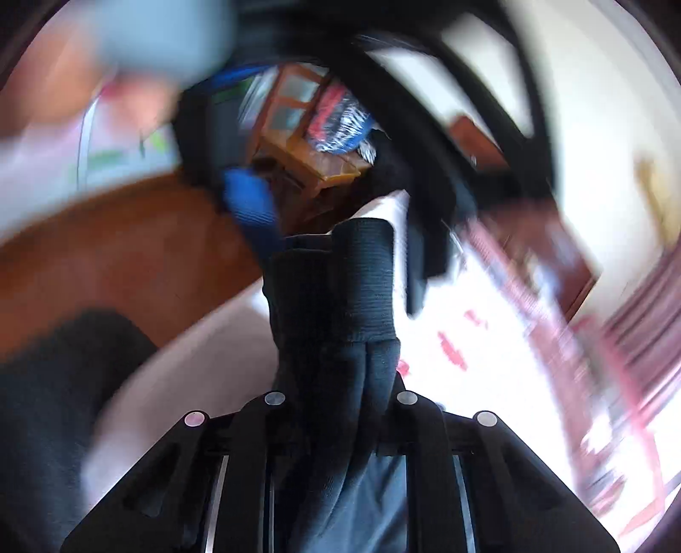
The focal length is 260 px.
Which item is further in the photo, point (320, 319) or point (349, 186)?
point (349, 186)

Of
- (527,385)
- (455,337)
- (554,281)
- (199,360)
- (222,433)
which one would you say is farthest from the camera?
(554,281)

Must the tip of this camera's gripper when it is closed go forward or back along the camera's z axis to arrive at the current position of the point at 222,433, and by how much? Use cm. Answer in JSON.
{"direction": "back", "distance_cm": 6.5}

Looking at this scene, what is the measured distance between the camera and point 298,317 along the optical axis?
0.316ft

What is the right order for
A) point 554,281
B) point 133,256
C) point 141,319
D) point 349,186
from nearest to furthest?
point 141,319, point 133,256, point 349,186, point 554,281

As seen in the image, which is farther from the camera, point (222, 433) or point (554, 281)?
point (554, 281)

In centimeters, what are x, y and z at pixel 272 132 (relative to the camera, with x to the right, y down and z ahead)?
(-26.8, -60.2, 88.8)

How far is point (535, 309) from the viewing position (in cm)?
97.4

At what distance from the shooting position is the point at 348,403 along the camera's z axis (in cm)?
8.0

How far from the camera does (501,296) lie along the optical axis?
91.2 centimetres

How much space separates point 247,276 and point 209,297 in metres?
0.21

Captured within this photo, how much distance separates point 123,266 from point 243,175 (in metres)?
0.95

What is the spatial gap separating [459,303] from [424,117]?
59.8 centimetres

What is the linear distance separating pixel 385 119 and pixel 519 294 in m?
1.24

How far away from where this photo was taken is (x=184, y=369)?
0.574ft

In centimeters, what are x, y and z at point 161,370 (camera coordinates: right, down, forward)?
(-13.8, 6.6, 16.1)

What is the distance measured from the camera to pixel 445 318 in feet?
1.62

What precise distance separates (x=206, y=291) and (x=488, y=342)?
0.92m

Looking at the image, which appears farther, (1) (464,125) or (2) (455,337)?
(1) (464,125)

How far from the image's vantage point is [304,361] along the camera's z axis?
3.62 inches

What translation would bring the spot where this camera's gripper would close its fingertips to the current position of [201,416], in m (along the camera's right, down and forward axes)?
(-0.044, 0.004, -0.064)

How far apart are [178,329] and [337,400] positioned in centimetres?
85.7

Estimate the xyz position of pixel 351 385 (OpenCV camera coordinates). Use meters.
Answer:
(0.004, 0.032, 0.080)

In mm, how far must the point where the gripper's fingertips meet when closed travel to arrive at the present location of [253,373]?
117

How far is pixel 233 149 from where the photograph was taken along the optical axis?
121 millimetres

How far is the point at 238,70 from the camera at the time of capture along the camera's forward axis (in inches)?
3.45

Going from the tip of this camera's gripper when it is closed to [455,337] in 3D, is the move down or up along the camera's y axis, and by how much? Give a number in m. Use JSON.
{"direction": "down", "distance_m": 0.064}
